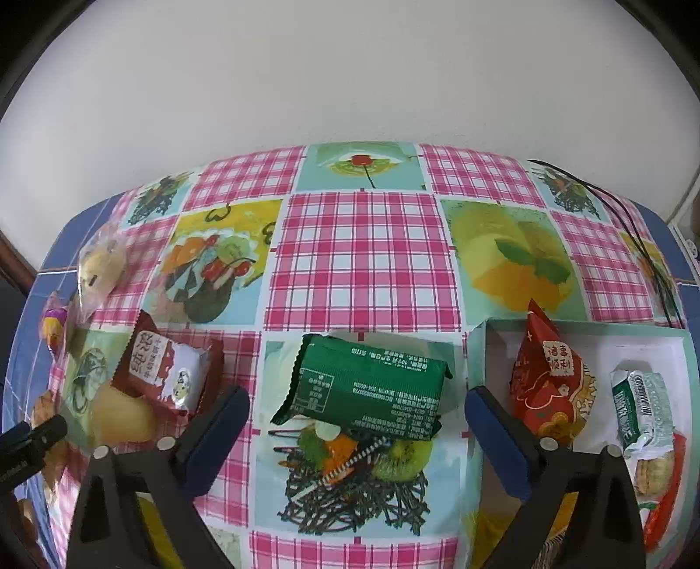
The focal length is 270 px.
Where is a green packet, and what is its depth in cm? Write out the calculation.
Position in the image: (368, 385)
Edges: (353, 429), (371, 346)
Size in pixels = sqrt((371 - 353)^2 + (429 - 346)^2) = 85 px
Physical size: about 4.0 cm
Distance = focal length * physical size / size in pixels = 270 * 4.0 / 85 = 12.7 cm
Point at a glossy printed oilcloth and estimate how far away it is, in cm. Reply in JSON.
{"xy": [363, 263], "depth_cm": 17.6}
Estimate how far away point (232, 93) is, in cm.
20.3
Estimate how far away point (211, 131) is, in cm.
23.5
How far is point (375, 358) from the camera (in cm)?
12.6
